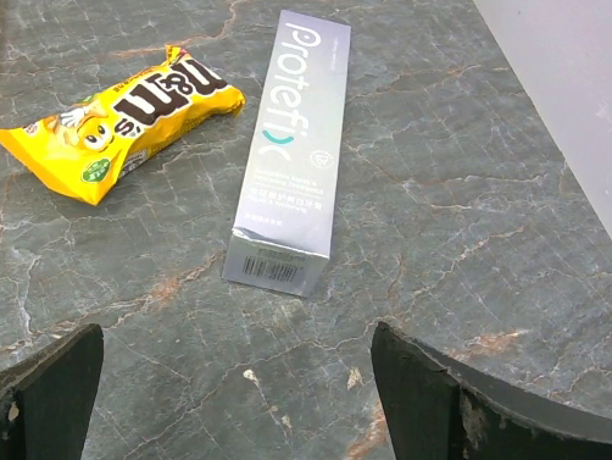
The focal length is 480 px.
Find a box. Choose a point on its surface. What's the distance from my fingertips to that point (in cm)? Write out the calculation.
Where the fingertips would meet: at (235, 338), depth ≈ 14.9 cm
Box: at (282, 233), depth ≈ 20.3 cm
Forward = object depth − fingertip depth = 20.3 − 14.9 = 5.4 cm
Right of the fingertips ≈ 1.9 cm
Down from the fingertips ≈ -3.8 cm
Distance = √(forward² + right² + down²) = √(5.4² + 1.9² + (-3.8)²) = 6.9 cm
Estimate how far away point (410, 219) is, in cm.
26.8
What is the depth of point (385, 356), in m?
0.138
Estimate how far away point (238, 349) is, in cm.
21.5
